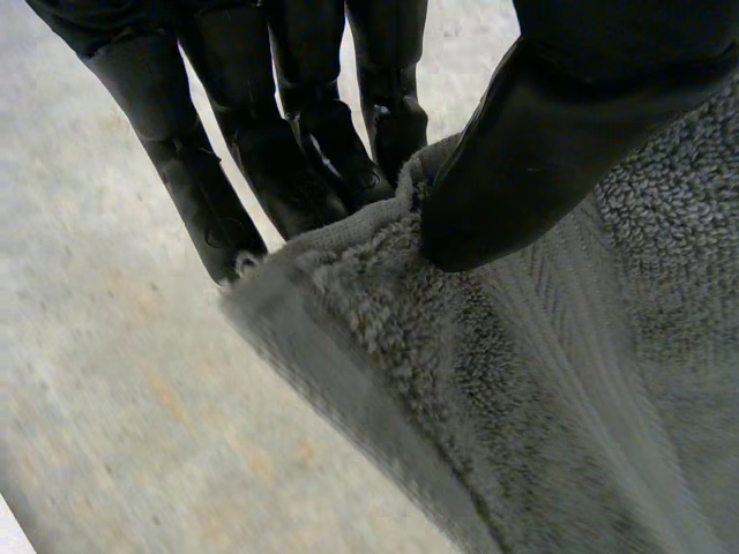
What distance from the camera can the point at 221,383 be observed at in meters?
0.638

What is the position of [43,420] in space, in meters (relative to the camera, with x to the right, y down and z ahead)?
(-0.438, 0.187, 0.600)

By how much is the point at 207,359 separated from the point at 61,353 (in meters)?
0.200

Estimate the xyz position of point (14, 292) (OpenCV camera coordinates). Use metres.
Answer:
(-0.512, 0.017, 0.646)

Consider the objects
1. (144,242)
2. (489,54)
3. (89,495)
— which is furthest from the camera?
(489,54)

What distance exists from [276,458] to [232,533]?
10.4 centimetres

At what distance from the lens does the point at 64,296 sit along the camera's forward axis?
2.137ft

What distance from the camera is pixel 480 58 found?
36.07 inches

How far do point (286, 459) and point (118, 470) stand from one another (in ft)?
0.719

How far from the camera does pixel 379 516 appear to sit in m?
0.607

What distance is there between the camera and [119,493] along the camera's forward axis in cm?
58.3

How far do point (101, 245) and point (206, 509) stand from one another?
411mm

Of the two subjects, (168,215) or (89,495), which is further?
(168,215)

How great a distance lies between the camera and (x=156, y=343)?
0.646 metres

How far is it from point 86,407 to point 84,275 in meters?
0.192

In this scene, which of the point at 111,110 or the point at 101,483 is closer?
the point at 101,483

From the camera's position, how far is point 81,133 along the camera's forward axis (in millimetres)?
725

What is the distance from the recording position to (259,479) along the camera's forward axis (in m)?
0.606

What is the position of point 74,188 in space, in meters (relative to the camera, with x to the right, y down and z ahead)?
(-0.460, -0.143, 0.698)

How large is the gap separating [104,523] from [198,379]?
8.10 inches

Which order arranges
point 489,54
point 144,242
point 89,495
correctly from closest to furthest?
point 89,495 → point 144,242 → point 489,54

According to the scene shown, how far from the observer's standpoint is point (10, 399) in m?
0.604
